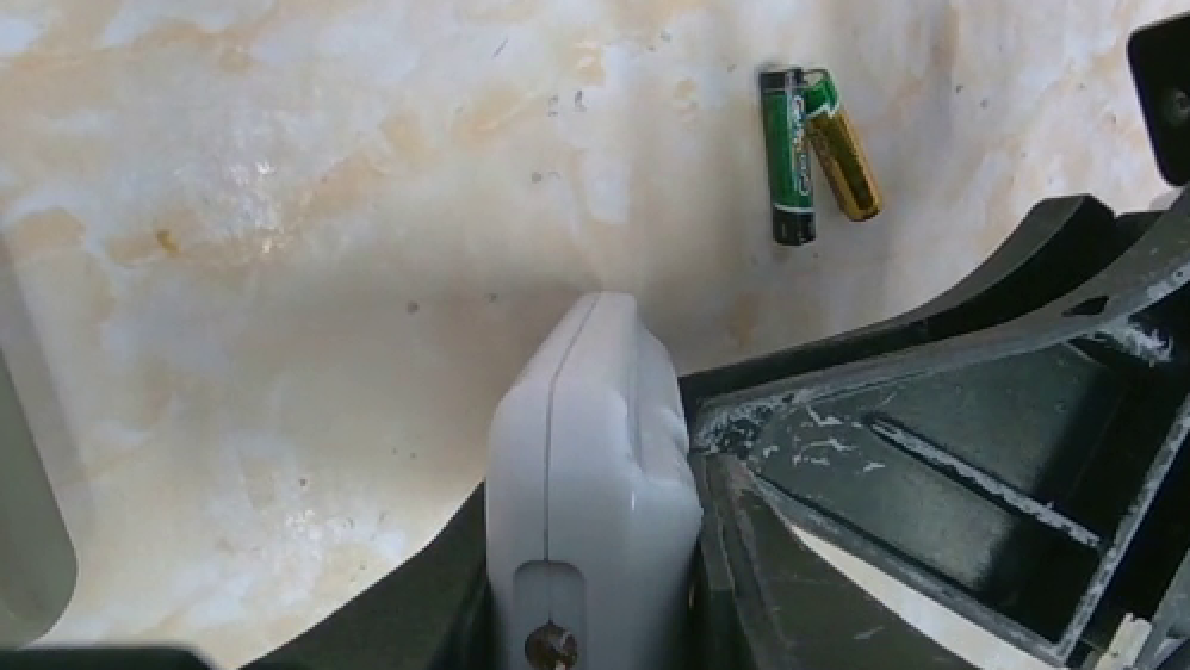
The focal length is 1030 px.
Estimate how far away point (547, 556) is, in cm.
9.6
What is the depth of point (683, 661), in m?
0.106
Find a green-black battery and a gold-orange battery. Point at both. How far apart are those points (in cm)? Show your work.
Green-black battery: pixel (792, 227), depth ≈ 25.6 cm
Gold-orange battery: pixel (828, 132), depth ≈ 25.9 cm
Difference across the image ≈ 2.6 cm
Depth difference = 25.9 - 25.6 = 0.3 cm
Straight-line distance = √(difference across the image² + depth difference²) = √(2.6² + 0.3²) = 2.6 cm
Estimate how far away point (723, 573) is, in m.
0.106
